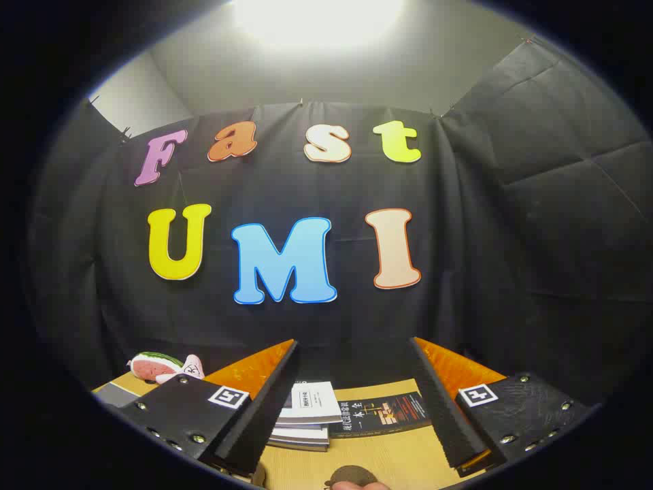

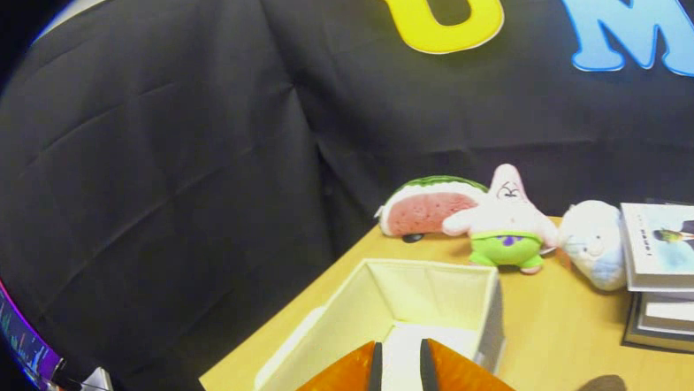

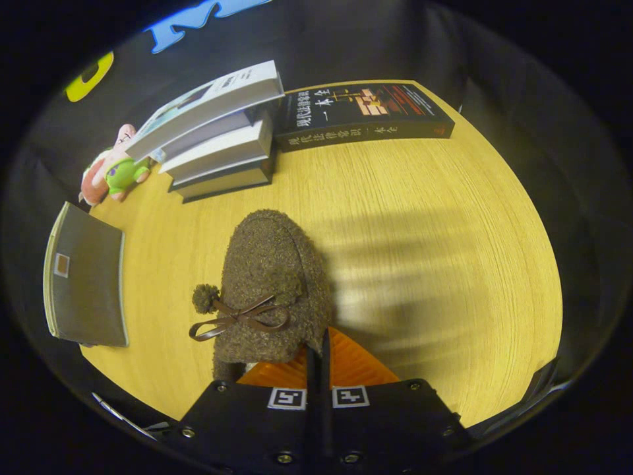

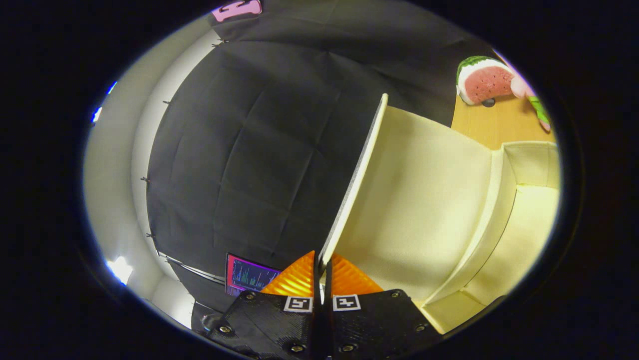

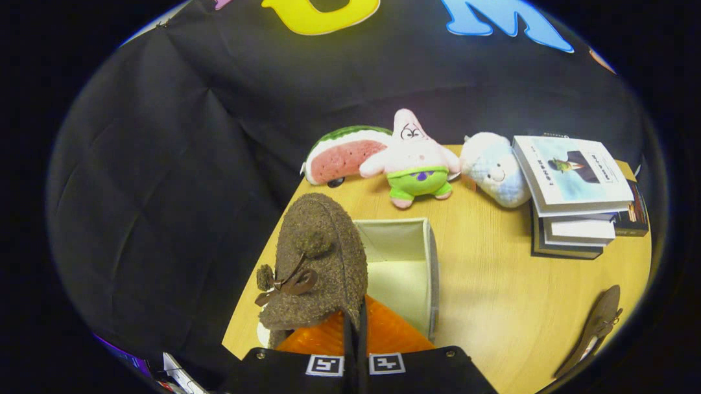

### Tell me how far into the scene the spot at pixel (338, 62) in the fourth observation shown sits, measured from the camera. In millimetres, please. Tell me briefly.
The depth is 496 millimeters.

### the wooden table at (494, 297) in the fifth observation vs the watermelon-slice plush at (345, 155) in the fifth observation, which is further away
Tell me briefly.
The watermelon-slice plush is more distant.

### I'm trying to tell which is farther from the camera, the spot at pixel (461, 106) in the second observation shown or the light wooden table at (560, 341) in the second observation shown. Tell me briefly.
The spot at pixel (461, 106) in the second observation shown is the farther one.

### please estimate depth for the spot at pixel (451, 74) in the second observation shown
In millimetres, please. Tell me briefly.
About 490 millimeters from the camera.

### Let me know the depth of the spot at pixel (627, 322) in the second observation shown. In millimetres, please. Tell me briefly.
It's about 164 millimeters away.

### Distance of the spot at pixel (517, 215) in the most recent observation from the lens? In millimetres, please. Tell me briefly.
Estimated at 316 millimeters.

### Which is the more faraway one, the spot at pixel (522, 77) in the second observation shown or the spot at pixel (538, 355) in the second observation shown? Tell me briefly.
The spot at pixel (522, 77) in the second observation shown is deeper.

